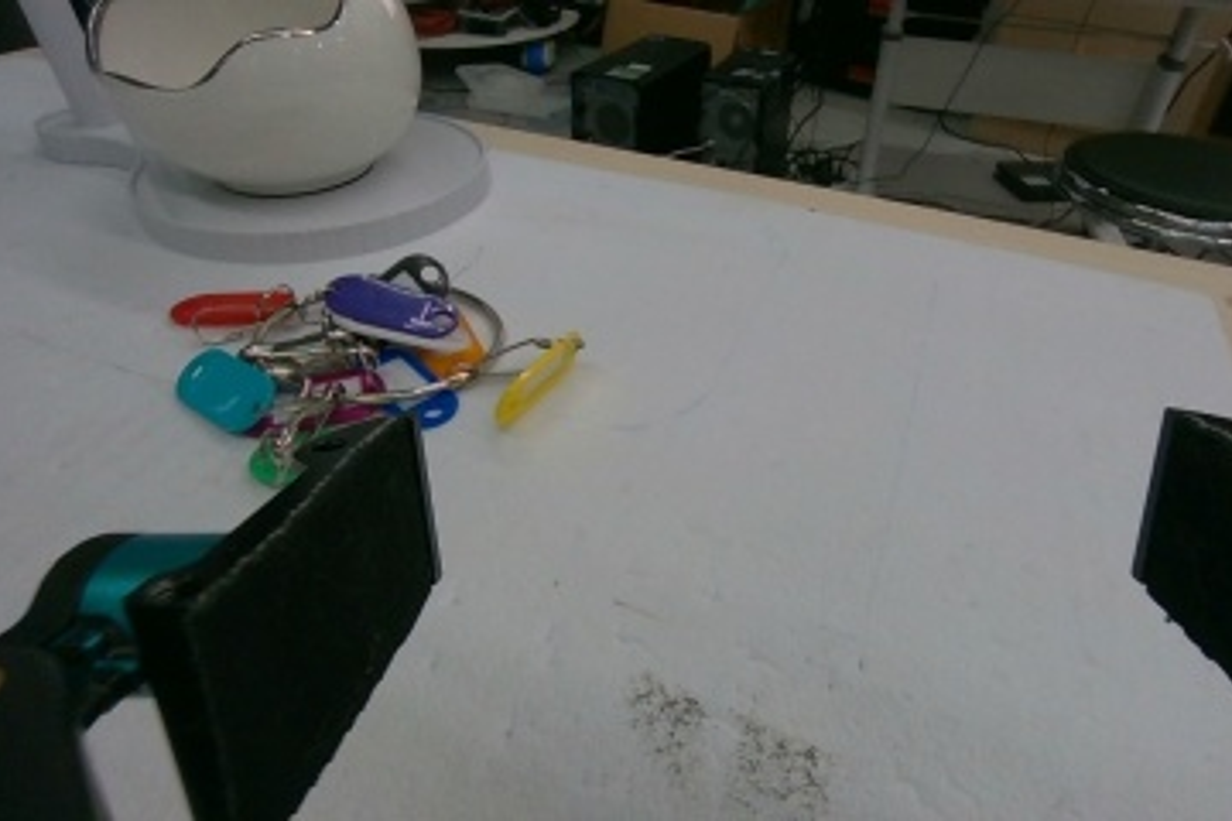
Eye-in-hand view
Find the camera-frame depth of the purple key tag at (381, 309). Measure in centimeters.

Approximately 26.9 cm

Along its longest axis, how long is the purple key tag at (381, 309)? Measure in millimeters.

Approximately 48 mm

